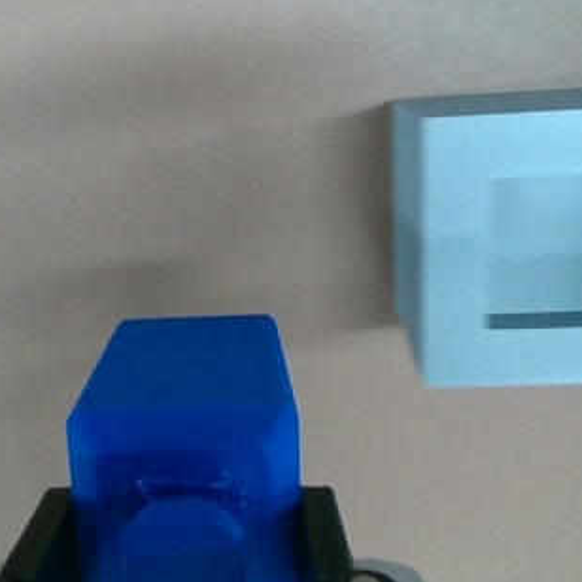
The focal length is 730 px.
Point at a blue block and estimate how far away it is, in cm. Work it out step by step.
Pixel: (184, 422)
Edge pixels: (73, 474), (298, 465)
Apparent span = √((298 − 73)² + (474 − 465)²) = 225 px
Physical span ≈ 4.3 cm
Depth = focal length × physical span / apparent span = 730 × 4.3 / 225 = 14.0 cm
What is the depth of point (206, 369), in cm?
16.2
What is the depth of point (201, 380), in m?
0.155
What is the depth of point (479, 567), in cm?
35.5
